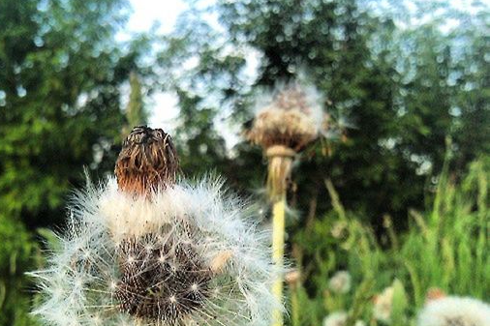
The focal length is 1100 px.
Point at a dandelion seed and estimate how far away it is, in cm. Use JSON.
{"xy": [157, 280], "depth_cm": 22.0}
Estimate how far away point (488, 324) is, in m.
0.38
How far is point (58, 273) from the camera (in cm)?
23.8
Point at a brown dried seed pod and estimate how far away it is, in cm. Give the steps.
Location: (146, 162)
Opposite edges: (132, 192), (161, 130)
Apparent size = sqrt((161 - 132)^2 + (192 - 130)^2) = 68 px
Physical size ≈ 1.3 cm
Distance = focal length * physical size / apparent size = 1100 * 1.3 / 68 = 21.0 cm
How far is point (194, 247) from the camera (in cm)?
22.3
